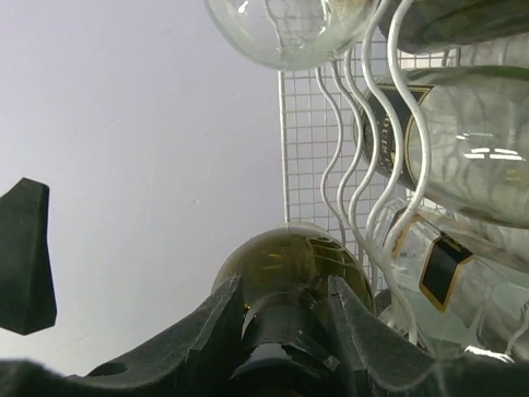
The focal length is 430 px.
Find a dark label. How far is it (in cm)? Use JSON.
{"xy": [448, 255], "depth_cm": 25.3}
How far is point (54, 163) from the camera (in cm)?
50.7
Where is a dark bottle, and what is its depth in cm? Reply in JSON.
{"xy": [462, 6], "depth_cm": 21.3}
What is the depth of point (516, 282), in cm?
21.2
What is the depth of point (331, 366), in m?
0.10
